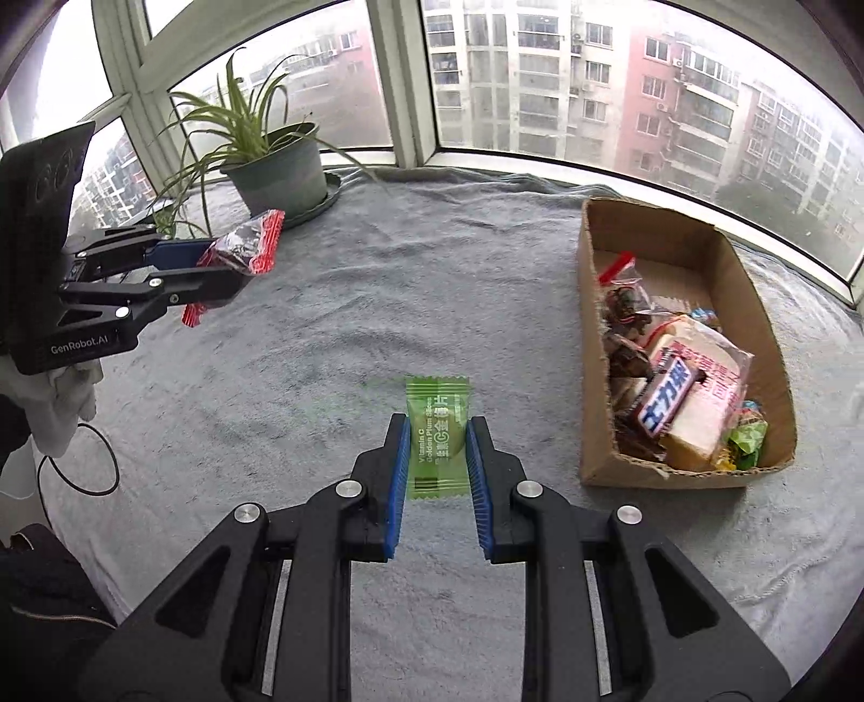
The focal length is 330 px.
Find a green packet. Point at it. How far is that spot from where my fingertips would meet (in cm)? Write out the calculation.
Where the fingertips would meet: at (436, 435), depth ≈ 12.9 cm
Green packet: at (436, 400), depth ≈ 12.7 cm
Ahead = object depth − fingertip depth = 12.7 − 12.9 = -0.2 cm
Right of the fingertips ≈ 0.0 cm
Down from the fingertips ≈ -1.4 cm
Straight-line distance = √(ahead² + right² + down²) = √((-0.2)² + 0.0² + (-1.4)²) = 1.4 cm
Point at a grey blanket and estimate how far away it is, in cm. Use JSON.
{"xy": [427, 271], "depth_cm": 31.9}
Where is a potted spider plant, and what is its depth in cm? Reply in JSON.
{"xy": [274, 169], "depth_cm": 33.5}
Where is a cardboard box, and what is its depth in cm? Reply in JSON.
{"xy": [685, 259], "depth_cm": 28.1}
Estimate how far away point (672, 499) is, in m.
0.168
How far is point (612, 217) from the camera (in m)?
0.281
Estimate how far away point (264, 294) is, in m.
0.333
